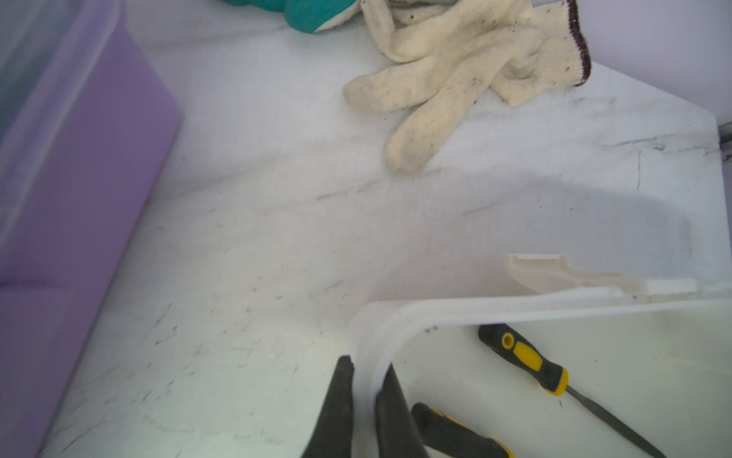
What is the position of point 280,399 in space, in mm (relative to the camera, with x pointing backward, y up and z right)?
(-143, -91, -45)

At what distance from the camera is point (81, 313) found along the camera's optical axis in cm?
12.2

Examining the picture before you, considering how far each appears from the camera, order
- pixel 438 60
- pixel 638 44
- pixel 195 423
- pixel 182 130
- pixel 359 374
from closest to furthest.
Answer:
pixel 359 374 → pixel 195 423 → pixel 182 130 → pixel 438 60 → pixel 638 44

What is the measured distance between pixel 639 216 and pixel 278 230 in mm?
311

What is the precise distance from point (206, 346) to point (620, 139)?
377 mm

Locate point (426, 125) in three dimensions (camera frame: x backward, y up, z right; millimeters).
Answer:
(-186, 67, 47)

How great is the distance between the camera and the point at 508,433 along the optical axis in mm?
172

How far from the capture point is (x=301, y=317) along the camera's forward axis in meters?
0.153

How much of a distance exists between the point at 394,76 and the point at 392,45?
2.6 centimetres

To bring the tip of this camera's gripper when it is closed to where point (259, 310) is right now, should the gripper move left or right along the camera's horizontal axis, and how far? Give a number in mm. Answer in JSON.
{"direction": "left", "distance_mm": 60}

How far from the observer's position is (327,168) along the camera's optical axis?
0.572 ft

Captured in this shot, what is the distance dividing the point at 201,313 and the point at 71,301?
0.052m

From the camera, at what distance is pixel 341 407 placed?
0.228 feet

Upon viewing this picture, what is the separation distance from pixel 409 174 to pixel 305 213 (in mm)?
78

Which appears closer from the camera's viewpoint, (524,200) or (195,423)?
(195,423)

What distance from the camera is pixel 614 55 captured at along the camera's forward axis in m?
0.264

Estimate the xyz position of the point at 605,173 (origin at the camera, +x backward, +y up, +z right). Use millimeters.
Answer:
(-232, 43, 222)

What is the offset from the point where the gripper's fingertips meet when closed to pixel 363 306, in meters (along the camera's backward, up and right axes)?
(-0.066, 0.003, 0.001)

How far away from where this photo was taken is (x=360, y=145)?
0.182m

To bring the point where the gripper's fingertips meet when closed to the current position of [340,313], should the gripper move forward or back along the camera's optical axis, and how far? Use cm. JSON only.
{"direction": "forward", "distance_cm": 6.3}

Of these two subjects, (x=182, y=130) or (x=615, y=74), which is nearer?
(x=182, y=130)

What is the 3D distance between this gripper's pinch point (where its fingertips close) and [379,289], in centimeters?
7.3

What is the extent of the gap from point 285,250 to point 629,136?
1.099 feet

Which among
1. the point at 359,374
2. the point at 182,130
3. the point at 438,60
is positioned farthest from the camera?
the point at 438,60

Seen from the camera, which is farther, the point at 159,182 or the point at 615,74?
the point at 615,74

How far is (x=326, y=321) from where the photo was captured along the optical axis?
0.511ft

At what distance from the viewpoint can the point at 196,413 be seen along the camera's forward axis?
0.134 meters
